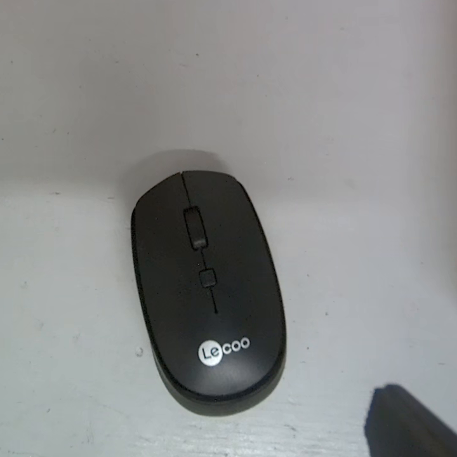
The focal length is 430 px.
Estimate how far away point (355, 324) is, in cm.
20.0
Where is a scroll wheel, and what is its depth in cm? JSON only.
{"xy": [195, 225], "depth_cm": 17.8}
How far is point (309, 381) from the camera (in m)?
0.20
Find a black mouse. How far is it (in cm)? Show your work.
Position in the image: (203, 261)
Endpoints: (142, 309), (275, 274)
Size in pixels = √((275 - 142)² + (309 - 274)²) = 138 px
True size ≈ 5.6 cm
Depth = focal length × true size / size in pixels = 430 × 5.6 / 138 = 17.4 cm
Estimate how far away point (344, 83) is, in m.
0.21
